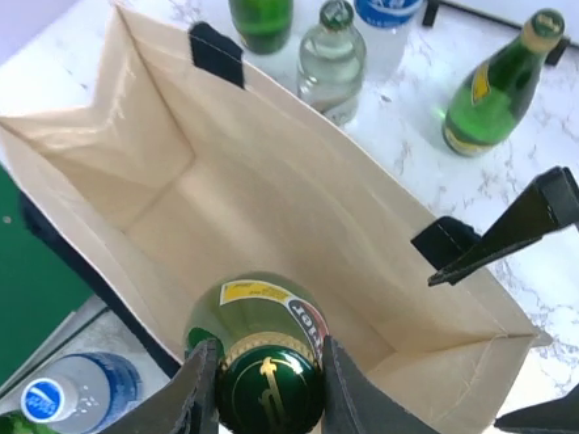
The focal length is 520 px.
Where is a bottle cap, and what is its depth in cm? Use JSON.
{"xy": [334, 13], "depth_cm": 40.7}
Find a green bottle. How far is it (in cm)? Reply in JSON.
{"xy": [489, 105], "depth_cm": 45.9}
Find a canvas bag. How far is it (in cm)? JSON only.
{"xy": [195, 177], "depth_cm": 56.1}
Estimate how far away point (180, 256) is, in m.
0.551
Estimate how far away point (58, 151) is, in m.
0.356
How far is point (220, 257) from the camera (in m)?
0.549
